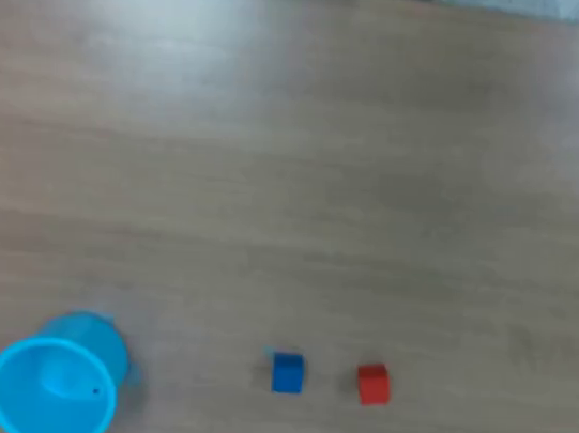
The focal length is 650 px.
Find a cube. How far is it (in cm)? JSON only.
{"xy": [288, 364], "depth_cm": 56.6}
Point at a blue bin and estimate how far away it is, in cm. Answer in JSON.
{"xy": [56, 382], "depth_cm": 58.6}
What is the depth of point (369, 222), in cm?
55.1
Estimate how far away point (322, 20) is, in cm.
50.6
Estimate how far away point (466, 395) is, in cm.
59.7
